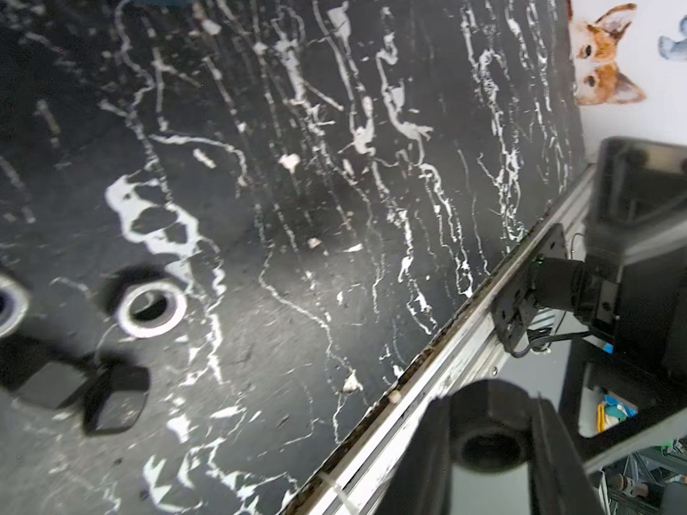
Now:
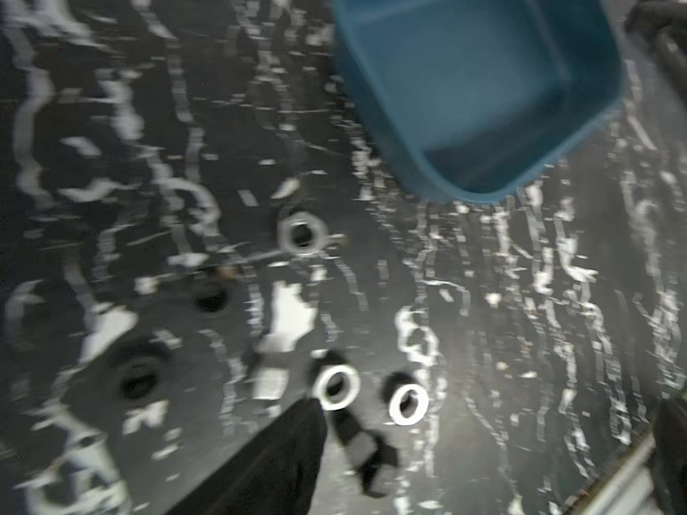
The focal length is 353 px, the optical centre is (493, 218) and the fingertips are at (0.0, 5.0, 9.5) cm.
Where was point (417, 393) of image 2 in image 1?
[166, 292]
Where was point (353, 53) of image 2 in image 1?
out of view
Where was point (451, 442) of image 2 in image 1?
[246, 340]
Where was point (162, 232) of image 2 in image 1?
out of view
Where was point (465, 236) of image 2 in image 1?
[222, 70]
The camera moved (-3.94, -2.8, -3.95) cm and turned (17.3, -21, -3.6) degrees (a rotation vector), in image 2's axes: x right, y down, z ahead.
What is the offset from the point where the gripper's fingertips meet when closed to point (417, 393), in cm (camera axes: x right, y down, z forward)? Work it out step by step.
Match in image 1: (166, 292)
Lens distortion: small
With the camera's turn undone = (166, 292) rotated by (-17.3, 21, 3.6) degrees = (328, 368)
Parallax in x = 328 - 417 = -89 px
Pixels from centre = 328 - 493 = -165 px
Depth = (focal length * move right - pixels from centre * move ahead) / parallax = (353 * (-3.94) - (-165) * (-3.95)) / (-89) = (-1390.82 - 651.75) / (-89) = -2042.57 / (-89) = 23.0 cm
Right of the camera: about -4.9 cm
Down from the camera: about 10.7 cm
Offset = (right, down, depth) - fingertips = (-4.9, 10.7, 23.0) - (0.0, 5.0, 9.5) = (-4.9, 5.7, 13.5) cm
Between the fingers? no
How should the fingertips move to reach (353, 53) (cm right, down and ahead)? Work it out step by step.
Match in image 1: out of view, so can't triangulate
Estimated depth: about 18.0 cm
Right of the camera: about -7.1 cm
Down from the camera: about -7.9 cm
Offset = (right, down, depth) - fingertips = (-7.1, -7.9, 18.0) - (0.0, 5.0, 9.5) = (-7.1, -12.9, 8.5) cm
Between the fingers? no
